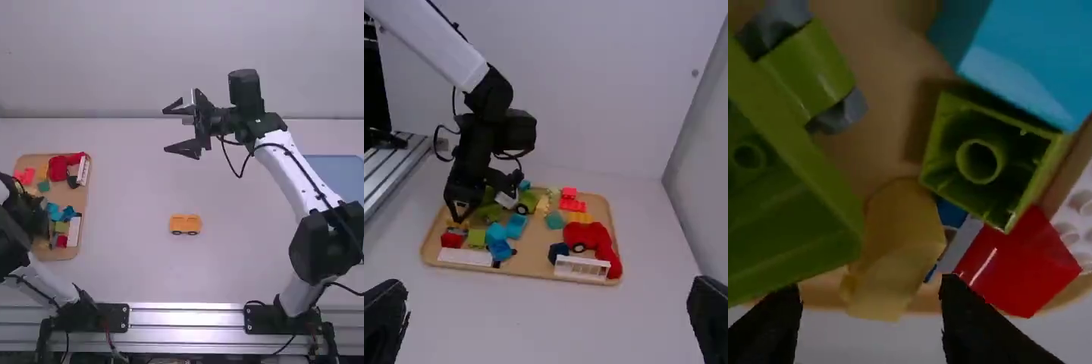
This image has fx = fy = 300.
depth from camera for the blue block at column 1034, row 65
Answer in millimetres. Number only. 58
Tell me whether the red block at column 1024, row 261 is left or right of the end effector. right
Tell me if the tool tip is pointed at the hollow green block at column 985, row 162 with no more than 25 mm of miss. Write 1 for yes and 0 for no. 0
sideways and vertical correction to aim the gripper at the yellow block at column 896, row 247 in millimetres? right: 7 and up: 16
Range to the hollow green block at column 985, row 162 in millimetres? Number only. 87
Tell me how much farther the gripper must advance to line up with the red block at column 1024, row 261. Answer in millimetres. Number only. 10
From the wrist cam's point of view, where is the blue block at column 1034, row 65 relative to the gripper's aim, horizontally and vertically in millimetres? right: 32 and up: 68
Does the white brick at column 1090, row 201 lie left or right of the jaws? right
